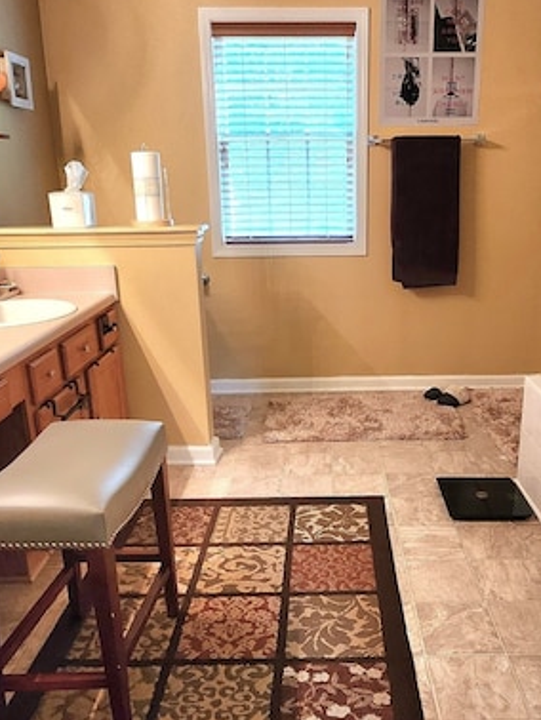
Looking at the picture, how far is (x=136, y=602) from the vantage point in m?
2.06

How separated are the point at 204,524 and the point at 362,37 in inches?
100

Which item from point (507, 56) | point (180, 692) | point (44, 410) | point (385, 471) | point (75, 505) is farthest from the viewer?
point (507, 56)

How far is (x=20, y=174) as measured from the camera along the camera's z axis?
3.33 m

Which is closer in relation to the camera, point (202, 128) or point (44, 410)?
point (44, 410)

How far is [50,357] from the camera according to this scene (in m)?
2.18

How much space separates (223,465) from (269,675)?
134cm

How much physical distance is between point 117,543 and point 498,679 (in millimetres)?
1021

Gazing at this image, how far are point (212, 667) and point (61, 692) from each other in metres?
0.37

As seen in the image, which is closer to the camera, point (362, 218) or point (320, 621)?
point (320, 621)

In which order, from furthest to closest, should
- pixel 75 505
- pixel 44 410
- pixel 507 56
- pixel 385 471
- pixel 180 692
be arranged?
pixel 507 56
pixel 385 471
pixel 44 410
pixel 180 692
pixel 75 505

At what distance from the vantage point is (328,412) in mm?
3580

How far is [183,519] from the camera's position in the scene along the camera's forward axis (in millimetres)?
2546

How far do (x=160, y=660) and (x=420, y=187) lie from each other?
8.65 feet

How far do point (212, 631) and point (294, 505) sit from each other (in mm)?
763

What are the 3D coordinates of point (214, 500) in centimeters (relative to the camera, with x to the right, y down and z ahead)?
(-21, 57, 268)

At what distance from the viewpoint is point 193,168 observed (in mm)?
3652

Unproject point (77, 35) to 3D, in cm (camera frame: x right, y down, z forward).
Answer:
(-96, -165, 354)

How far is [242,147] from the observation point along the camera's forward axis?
3.64 meters

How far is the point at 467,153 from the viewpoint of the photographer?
3.50 meters

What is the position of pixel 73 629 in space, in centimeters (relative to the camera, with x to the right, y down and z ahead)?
(-56, 78, 196)

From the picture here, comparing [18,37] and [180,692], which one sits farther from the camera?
[18,37]

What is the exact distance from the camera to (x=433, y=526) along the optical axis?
92.7 inches
